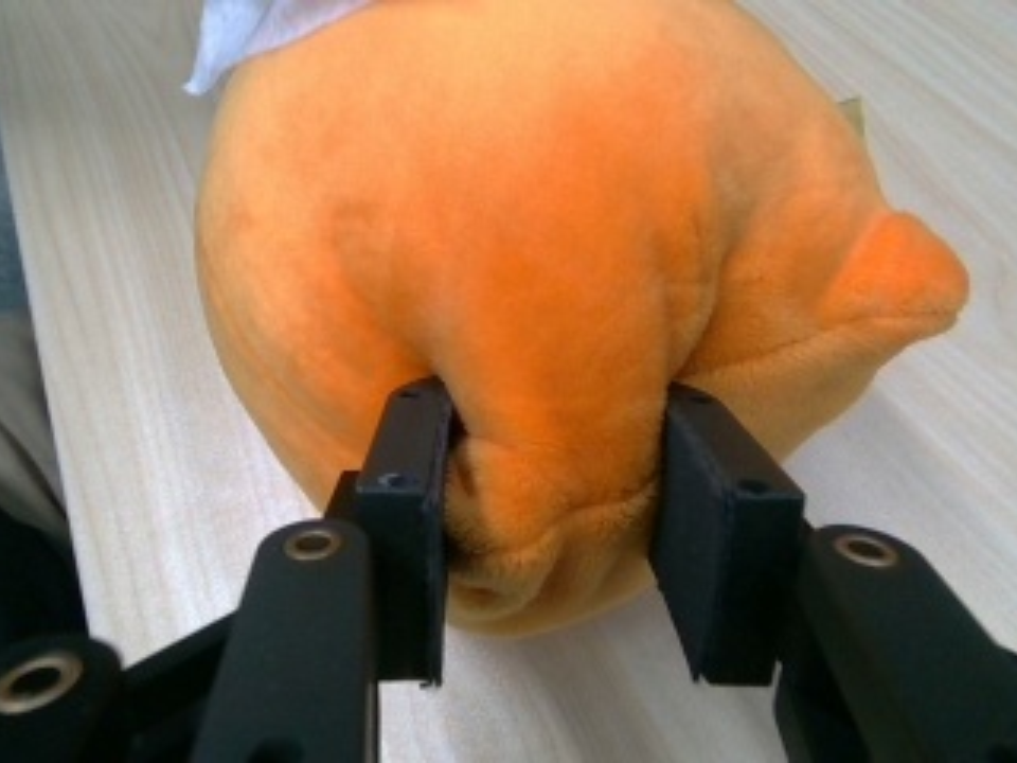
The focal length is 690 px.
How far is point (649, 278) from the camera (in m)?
0.083
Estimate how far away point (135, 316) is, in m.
0.208
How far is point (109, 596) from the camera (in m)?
0.166
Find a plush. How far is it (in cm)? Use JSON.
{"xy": [541, 205], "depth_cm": 8.0}
